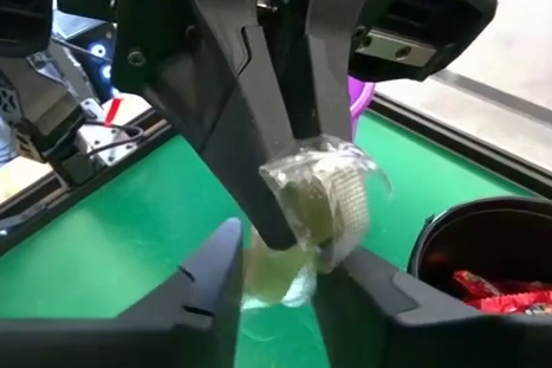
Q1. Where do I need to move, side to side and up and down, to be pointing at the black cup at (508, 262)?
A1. 210mm to the right, 127mm down

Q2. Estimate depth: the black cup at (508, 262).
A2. 324mm

